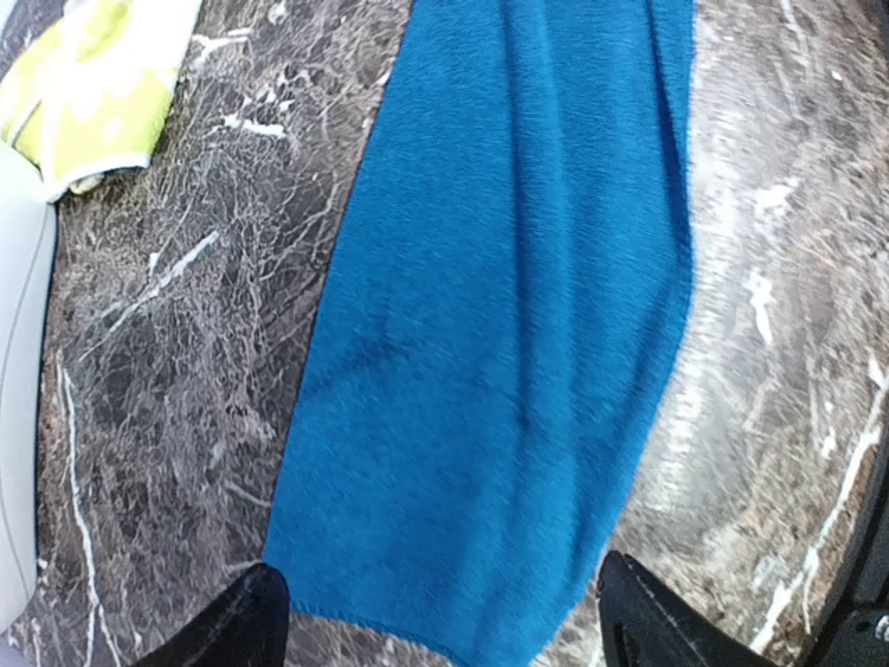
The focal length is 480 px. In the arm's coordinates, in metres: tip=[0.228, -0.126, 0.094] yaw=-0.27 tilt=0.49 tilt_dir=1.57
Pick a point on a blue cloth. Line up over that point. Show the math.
Blue cloth: pixel (504, 305)
Spot straight below the gripper: (473, 490)
Error right in the picture: about 0.013 m
Error up in the picture: about 0.069 m
Picture right, in the arm's axes = (cos(yaw), sin(yaw)) = (cos(-0.27), sin(-0.27)) = (0.964, -0.267)
Picture up, in the arm's axes = (-sin(yaw), cos(yaw)) = (0.267, 0.964)
Move = error right * picture right + error up * picture up = 0.013 * (0.964, -0.267) + 0.069 * (0.267, 0.964) = (0.031, 0.063) m
Goal = tip + move = (0.228, -0.126) + (0.031, 0.063) = (0.259, -0.063) m
Length of the move = sqrt(0.031^2 + 0.063^2) = 0.070 m
Lined up to begin with (within 0.02 m)? 0.070 >= 0.02, so no
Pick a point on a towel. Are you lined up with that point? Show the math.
Towel: pixel (88, 93)
Spot straight below the gripper: (473, 490)
Error right in the picture: about -0.205 m
Error up in the picture: about 0.200 m
Picture right, in the arm's axes = (cos(yaw), sin(yaw)) = (cos(-0.27), sin(-0.27)) = (0.964, -0.267)
Picture up, in the arm's axes = (-sin(yaw), cos(yaw)) = (0.267, 0.964)
Move = error right * picture right + error up * picture up = -0.205 * (0.964, -0.267) + 0.200 * (0.267, 0.964) = (-0.144, 0.248) m
Goal = tip + move = (0.228, -0.126) + (-0.144, 0.248) = (0.084, 0.122) m
Length of the move = sqrt((-0.144)^2 + 0.248^2) = 0.287 m
Lined up (within 0.02 m)? 0.287 >= 0.02, so no
